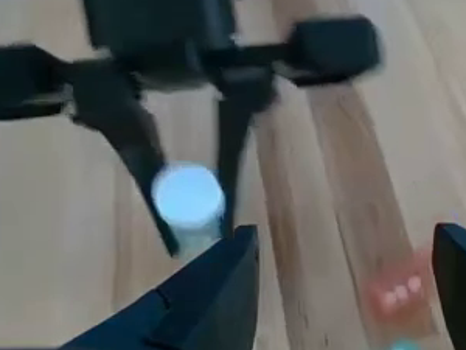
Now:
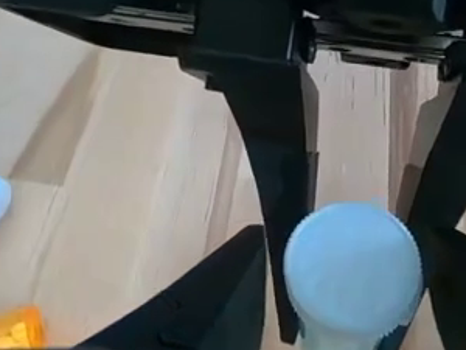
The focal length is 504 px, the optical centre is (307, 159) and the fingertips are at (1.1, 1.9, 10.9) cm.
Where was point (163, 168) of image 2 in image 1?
[66, 213]
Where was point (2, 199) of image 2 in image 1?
out of view
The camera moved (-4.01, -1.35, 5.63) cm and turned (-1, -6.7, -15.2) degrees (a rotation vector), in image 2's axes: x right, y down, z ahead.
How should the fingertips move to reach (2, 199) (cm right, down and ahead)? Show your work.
Same point in image 1: out of view, so can't triangulate
Depth by eye ≈ 25.7 cm
Right of the camera ≈ -15.7 cm
Down from the camera ≈ 2.1 cm
Offset = (right, down, depth) - fingertips = (-15.7, 2.1, 25.7) - (1.1, 1.9, 10.9) = (-16.8, 0.2, 14.8) cm
Between the fingers? no
